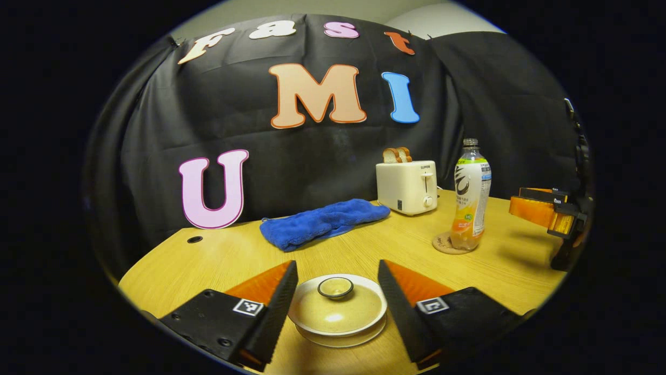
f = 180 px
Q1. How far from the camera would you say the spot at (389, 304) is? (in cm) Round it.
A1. 9 cm.

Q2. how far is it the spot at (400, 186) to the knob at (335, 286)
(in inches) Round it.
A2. 14 in.

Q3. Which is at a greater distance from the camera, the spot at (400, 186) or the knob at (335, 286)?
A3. The spot at (400, 186).

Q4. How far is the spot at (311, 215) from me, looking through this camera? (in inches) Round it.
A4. 15 in.

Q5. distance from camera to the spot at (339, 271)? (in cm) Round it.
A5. 22 cm.

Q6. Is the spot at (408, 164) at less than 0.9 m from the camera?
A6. Yes.

